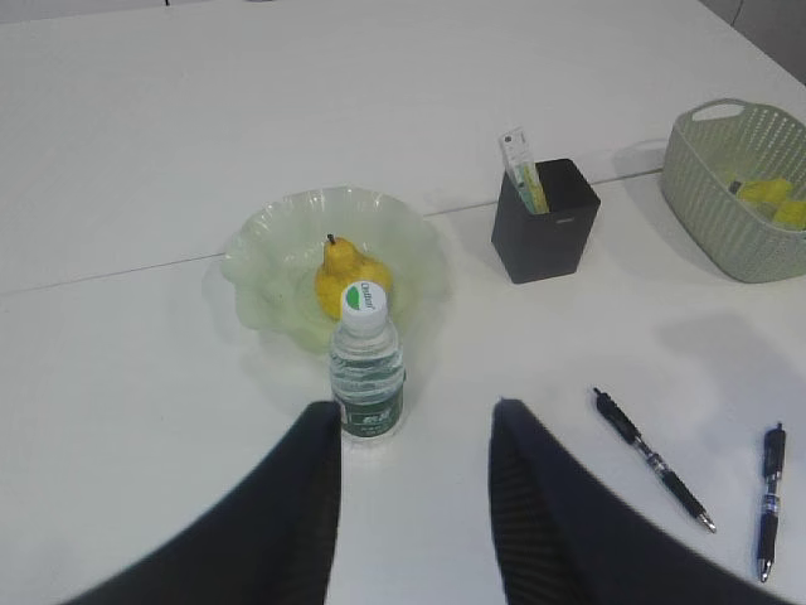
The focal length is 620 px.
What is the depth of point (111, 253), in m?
0.681
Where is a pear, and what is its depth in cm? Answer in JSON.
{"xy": [343, 267], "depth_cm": 57.5}
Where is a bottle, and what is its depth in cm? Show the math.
Position in the image: (368, 372)
Edge pixels: (330, 359), (402, 359)
Size in the image = 402 − 330 = 72 px
Real size ≈ 5.3 cm
Distance = focal length × real size ÷ size in the image = 620 × 5.3 ÷ 72 = 45.6 cm
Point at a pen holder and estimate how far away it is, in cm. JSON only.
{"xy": [538, 246], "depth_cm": 61.9}
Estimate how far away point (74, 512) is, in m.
0.496
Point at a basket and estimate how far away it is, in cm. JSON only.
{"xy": [757, 144], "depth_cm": 74.8}
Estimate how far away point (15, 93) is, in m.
0.876
